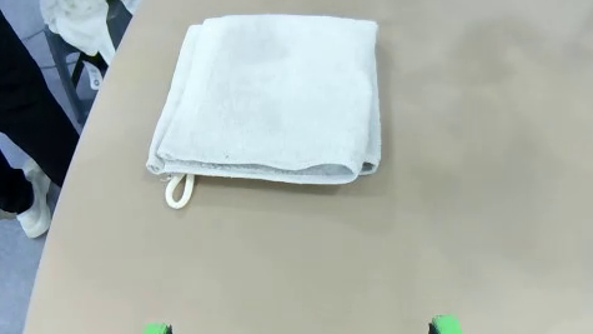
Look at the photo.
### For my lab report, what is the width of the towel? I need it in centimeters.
It's about 18.9 centimeters across.

